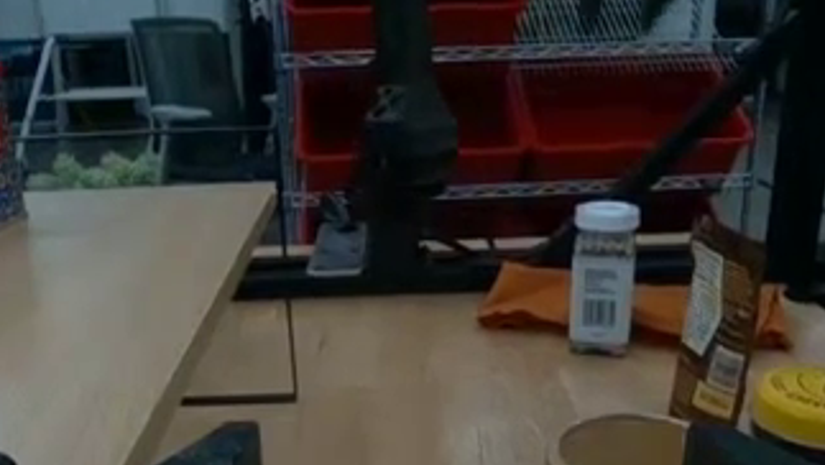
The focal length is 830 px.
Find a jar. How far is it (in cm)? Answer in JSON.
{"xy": [609, 221], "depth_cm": 58.9}
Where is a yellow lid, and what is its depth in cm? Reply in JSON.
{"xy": [823, 410], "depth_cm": 29.1}
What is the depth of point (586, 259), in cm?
59.9
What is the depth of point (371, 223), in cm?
75.1
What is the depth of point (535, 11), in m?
2.137
